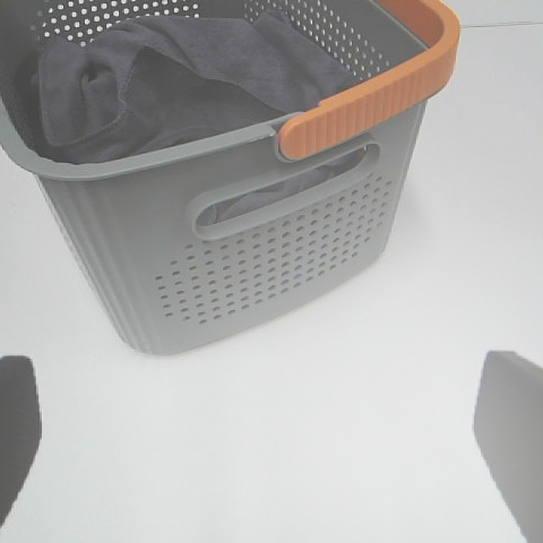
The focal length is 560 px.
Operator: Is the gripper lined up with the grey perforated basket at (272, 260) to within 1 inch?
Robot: no
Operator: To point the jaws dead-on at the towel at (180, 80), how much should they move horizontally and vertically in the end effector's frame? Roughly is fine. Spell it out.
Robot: left two inches, up two inches
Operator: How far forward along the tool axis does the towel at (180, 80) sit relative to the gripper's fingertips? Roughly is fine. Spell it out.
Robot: fourteen inches
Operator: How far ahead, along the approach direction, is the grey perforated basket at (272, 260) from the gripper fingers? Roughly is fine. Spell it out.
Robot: nine inches
